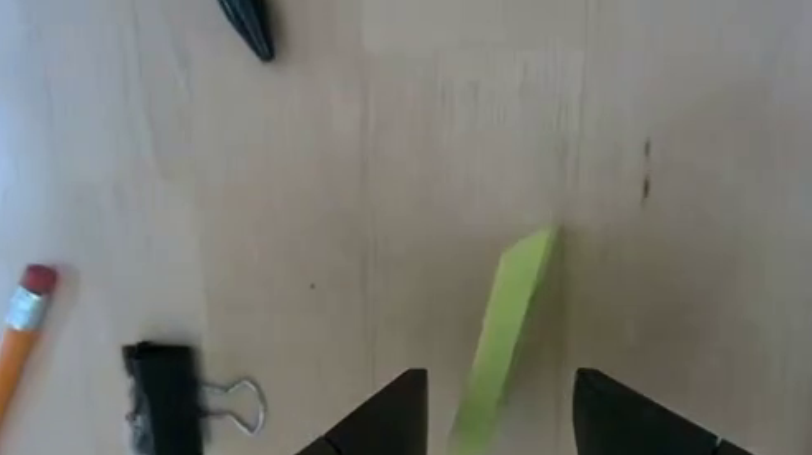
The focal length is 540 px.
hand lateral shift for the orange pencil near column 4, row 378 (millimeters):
144 to the left
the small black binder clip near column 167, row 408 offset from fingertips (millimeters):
82 to the left, 20 down and 27 forward
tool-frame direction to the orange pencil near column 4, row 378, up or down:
down
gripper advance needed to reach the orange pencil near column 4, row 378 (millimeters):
48
